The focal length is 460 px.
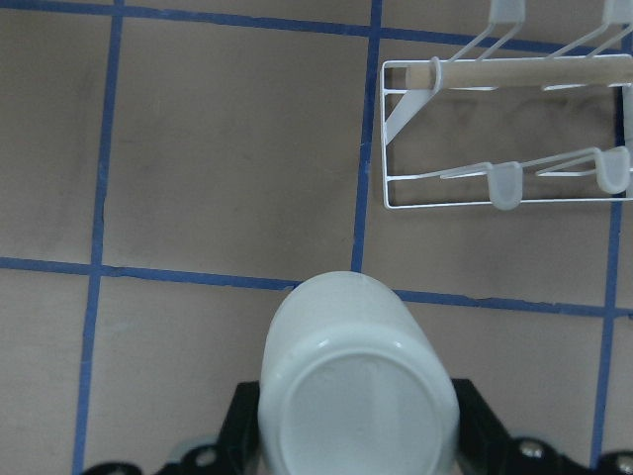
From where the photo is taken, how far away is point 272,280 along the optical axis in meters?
0.423

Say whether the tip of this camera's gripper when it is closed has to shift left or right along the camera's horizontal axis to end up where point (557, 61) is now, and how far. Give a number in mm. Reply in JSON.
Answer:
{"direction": "right", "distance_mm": 118}

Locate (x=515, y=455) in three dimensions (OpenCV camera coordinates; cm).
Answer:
(4.6, 5.1, 10.7)

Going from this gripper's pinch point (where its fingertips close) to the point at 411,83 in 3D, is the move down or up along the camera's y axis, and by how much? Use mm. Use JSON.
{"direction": "up", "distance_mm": 142}

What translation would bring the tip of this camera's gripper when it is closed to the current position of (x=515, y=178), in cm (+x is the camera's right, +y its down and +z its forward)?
(10.2, -9.2, 10.5)

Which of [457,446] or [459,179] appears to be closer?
[457,446]

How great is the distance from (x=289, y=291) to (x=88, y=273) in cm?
18.5

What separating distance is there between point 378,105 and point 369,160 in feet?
0.168

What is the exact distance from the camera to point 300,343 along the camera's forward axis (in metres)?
0.135

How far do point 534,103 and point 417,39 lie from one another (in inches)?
4.83

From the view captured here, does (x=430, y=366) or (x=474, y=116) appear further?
(x=474, y=116)

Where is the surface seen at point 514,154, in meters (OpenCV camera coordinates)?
(0.180, -0.076, 0.423)

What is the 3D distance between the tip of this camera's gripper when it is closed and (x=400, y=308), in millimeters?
37

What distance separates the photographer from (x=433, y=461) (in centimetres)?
13.4

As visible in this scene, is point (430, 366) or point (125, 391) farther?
point (125, 391)

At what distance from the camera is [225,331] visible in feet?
1.390

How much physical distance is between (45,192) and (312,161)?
24.6cm

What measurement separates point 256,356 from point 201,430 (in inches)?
3.37

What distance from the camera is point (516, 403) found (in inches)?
16.76

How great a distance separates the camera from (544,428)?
426 millimetres

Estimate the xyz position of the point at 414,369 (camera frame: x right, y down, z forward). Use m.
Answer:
(0.028, 0.038, 0.132)

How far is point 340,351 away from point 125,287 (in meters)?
0.346

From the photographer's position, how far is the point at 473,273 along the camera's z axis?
0.424 meters

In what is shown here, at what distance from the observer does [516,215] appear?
42.4 cm

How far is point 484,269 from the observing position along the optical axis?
42.4 cm
